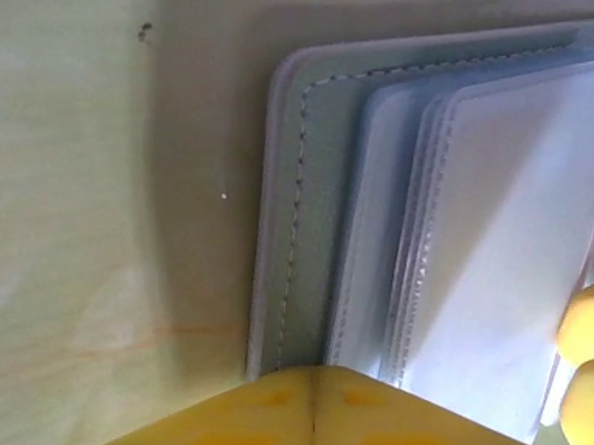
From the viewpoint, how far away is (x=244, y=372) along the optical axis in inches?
3.64

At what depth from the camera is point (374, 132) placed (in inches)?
2.94

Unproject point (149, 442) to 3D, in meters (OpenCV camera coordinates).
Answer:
(-0.017, 0.025, 0.071)

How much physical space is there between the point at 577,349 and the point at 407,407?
64 mm

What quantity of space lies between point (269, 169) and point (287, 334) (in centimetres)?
2.5

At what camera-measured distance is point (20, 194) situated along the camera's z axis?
0.06m

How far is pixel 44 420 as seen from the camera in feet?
0.25

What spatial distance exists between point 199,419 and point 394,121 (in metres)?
0.04

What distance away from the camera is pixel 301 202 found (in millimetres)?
77

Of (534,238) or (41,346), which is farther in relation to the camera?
(534,238)

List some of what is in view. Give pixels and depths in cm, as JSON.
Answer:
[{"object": "grey-blue stitched cover", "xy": [304, 155], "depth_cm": 7.4}]

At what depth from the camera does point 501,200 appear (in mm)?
92

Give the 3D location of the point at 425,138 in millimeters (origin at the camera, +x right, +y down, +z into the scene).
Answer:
(16, -11, 77)

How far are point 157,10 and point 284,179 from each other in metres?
0.03

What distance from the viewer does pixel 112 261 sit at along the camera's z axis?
0.07 metres

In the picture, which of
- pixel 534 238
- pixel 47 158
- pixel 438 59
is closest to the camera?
pixel 47 158

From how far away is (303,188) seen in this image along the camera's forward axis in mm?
76

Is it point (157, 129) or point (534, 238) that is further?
point (534, 238)
